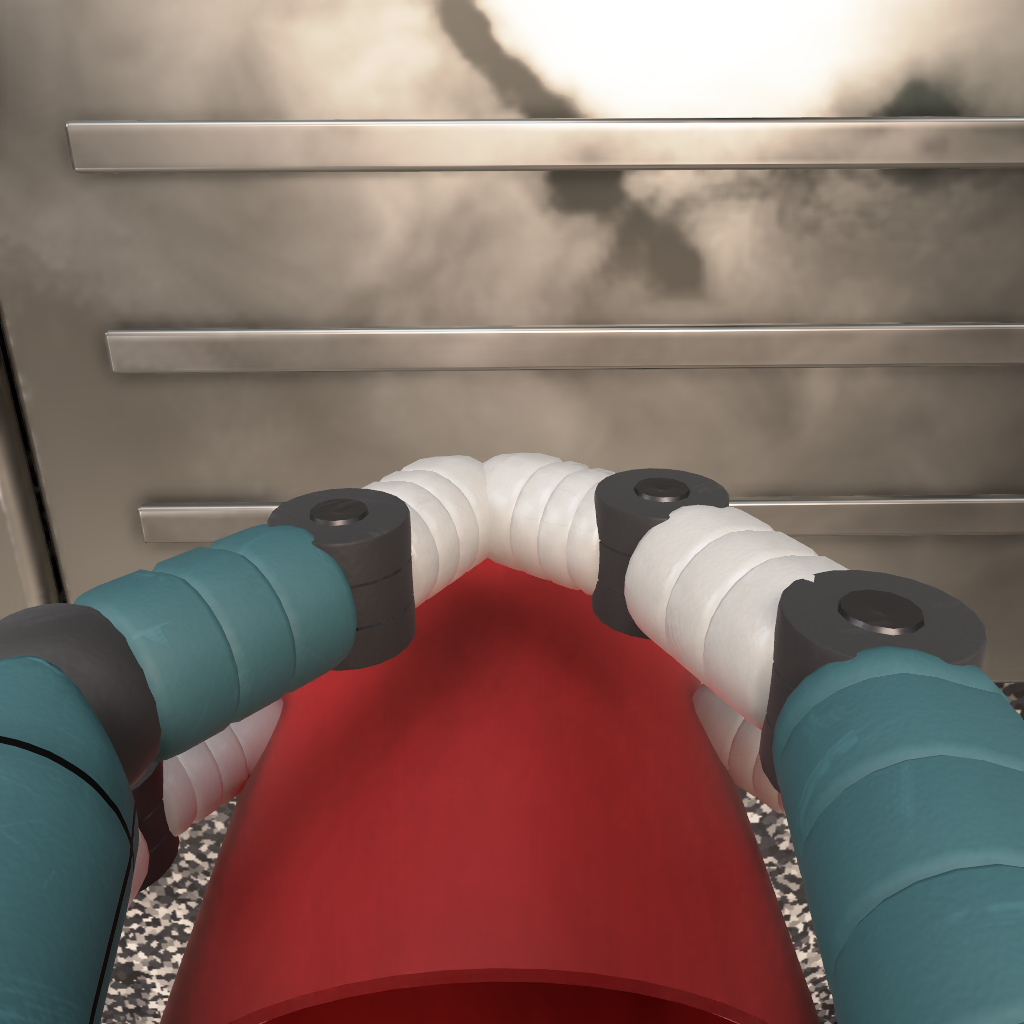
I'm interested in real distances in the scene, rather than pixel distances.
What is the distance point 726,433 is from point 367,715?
0.252 metres

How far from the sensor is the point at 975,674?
73mm

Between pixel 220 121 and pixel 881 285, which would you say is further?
pixel 881 285

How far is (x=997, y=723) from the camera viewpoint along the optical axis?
0.067 metres

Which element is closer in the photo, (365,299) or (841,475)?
(365,299)

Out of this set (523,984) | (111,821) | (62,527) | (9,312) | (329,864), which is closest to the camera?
(111,821)

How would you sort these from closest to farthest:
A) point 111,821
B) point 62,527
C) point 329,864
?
point 111,821 → point 329,864 → point 62,527

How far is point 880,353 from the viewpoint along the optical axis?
32.6 centimetres

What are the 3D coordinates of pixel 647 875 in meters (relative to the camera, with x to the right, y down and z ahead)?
(0.015, 0.040, 0.099)

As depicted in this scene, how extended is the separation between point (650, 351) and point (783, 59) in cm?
10.2

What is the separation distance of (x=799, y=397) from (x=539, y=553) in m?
0.252

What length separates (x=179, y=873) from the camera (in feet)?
1.484

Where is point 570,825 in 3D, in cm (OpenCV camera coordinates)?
(0.7, 3.5, 10.1)

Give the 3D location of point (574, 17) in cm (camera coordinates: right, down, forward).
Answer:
(2.0, -15.7, 28.6)

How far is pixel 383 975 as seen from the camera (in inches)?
3.39

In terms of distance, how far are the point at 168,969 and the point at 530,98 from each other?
18.16 inches

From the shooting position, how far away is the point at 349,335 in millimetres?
320

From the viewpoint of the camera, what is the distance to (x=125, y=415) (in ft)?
1.106

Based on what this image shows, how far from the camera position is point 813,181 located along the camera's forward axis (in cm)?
30.7

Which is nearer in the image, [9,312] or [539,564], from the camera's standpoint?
[539,564]

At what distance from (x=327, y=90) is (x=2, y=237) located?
4.89 inches

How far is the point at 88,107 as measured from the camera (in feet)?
0.967

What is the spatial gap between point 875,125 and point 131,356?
0.266m
